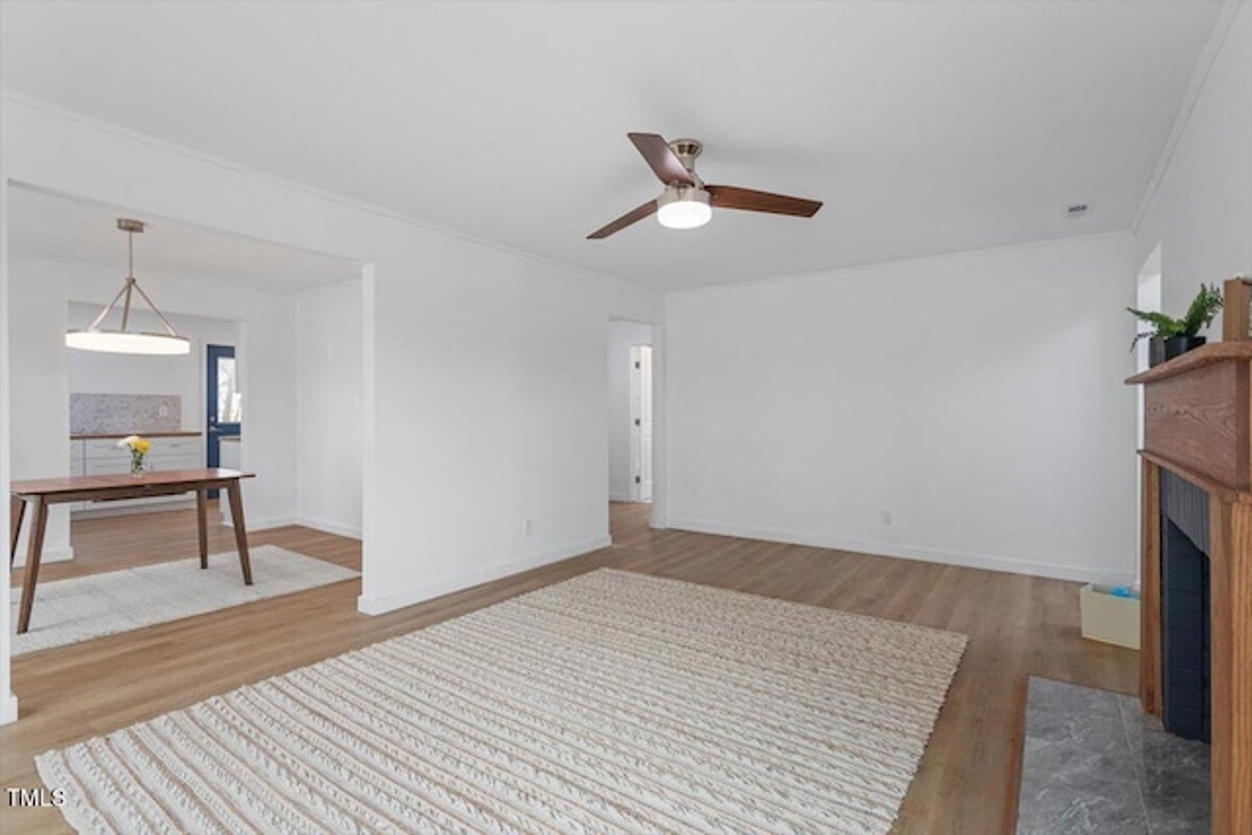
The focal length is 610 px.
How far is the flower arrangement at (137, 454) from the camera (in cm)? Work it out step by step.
Edge pixels: (135, 435), (135, 474)
True size ~ 27.5 cm
Size in pixels = 474 - 435 = 39 px
Distance = focal length * true size / size in pixels = 610 * 27.5 / 39 = 430.1 cm
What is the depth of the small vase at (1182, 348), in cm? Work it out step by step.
Edge pixels: (1163, 356), (1206, 337)
True size ~ 14.7 cm
Size in pixels = sqrt((1206 - 1163)**2 + (356 - 337)**2) = 47 px
Distance = focal length * true size / size in pixels = 610 * 14.7 / 47 = 190.8 cm
